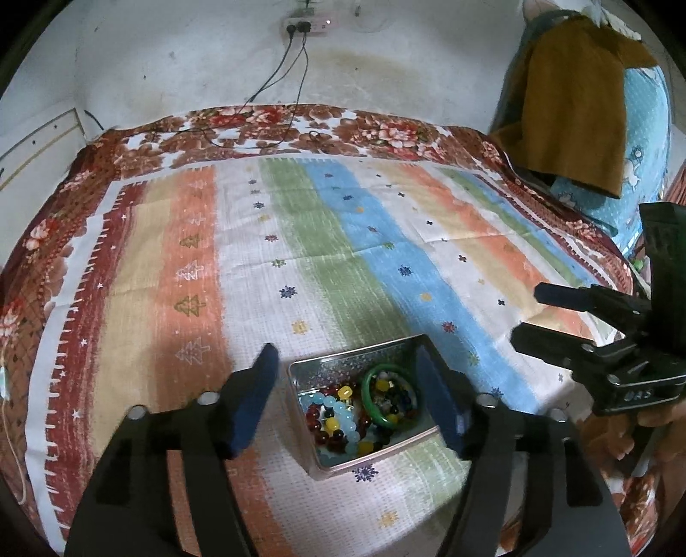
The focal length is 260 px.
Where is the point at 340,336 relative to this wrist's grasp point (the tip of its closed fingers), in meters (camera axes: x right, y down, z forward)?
(-0.008, 0.029, 0.179)

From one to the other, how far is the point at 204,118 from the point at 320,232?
78.3 cm

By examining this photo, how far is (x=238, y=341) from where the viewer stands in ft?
0.89

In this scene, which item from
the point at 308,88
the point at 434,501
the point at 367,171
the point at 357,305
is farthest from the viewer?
the point at 308,88

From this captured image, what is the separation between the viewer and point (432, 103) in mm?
1049

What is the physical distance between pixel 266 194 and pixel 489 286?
47.4 centimetres

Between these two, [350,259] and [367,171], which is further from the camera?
[367,171]

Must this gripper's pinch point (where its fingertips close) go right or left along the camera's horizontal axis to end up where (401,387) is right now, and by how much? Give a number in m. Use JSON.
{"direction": "right", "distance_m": 0.058}

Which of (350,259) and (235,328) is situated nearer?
(235,328)

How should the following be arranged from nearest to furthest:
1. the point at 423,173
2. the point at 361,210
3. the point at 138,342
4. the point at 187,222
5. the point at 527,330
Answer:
the point at 527,330 < the point at 138,342 < the point at 187,222 < the point at 361,210 < the point at 423,173

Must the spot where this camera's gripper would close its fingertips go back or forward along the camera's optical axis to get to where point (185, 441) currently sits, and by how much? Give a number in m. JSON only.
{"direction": "back", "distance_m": 0.075}

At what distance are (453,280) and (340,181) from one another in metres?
0.36

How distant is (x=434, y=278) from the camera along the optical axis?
1.370 feet

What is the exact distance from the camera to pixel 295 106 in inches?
34.27

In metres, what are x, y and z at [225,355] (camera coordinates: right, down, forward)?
(-0.131, 0.078, 0.255)

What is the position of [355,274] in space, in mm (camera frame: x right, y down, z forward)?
(12, -13, 389)

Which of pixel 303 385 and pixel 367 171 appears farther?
pixel 367 171

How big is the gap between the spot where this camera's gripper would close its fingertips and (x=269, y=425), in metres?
0.15

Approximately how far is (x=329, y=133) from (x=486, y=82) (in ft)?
3.38

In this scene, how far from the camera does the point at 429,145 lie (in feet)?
3.20

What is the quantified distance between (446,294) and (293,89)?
0.99 m

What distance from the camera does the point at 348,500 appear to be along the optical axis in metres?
0.17

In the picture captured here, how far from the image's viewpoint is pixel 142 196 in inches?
17.31

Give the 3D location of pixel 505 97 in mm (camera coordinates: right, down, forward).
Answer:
(930, -1094, 1046)

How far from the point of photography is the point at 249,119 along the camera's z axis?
0.80 metres

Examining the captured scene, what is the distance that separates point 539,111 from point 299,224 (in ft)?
4.26

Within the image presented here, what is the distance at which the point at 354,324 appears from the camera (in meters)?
0.33
